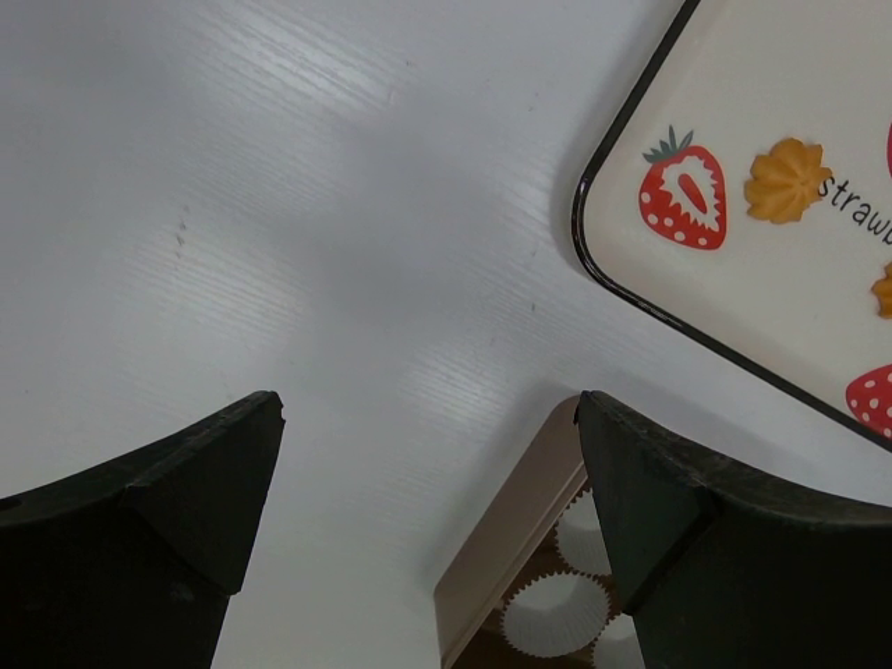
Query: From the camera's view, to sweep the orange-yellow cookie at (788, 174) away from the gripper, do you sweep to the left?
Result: no
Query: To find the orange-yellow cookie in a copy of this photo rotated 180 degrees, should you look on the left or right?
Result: left
